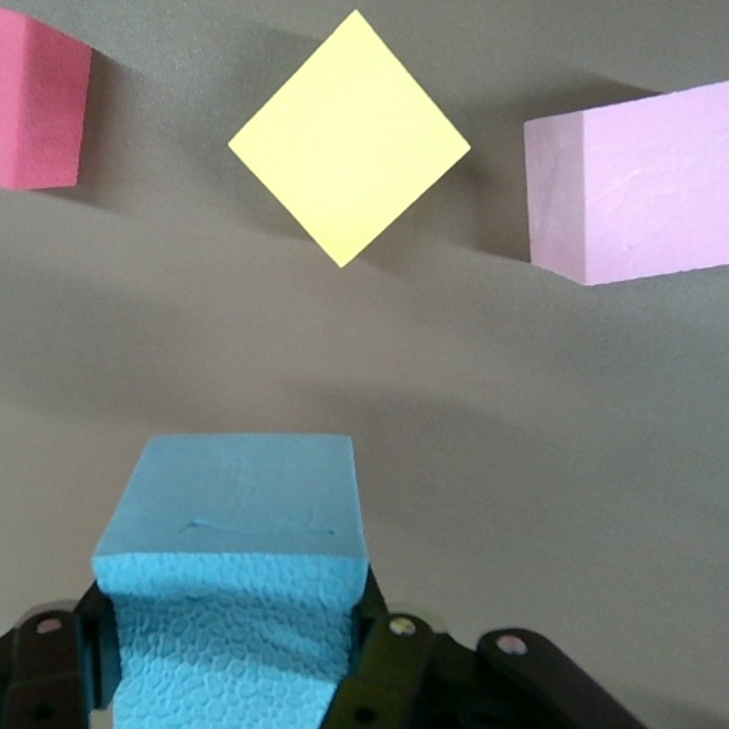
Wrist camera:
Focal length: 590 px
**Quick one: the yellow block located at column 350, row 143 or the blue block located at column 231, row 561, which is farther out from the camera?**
The yellow block

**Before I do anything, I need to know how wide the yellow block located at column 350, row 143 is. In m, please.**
0.059 m

